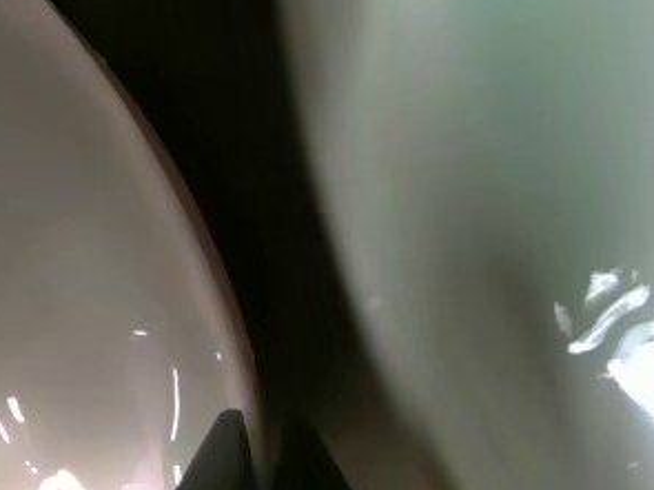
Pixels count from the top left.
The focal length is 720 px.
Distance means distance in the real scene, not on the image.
Between the spot at pixel (628, 269) and the spot at pixel (349, 111), the distance is 0.042 m.
The distance from the camera to the spot at pixel (628, 269) is 0.098 m.
From the viewpoint of this photo, the spot at pixel (389, 351) is 0.107 m away.
The picture puts the spot at pixel (111, 422) at a depth of 0.115 m.
The estimated depth of the spot at pixel (127, 384) from the camera is 0.113 m.
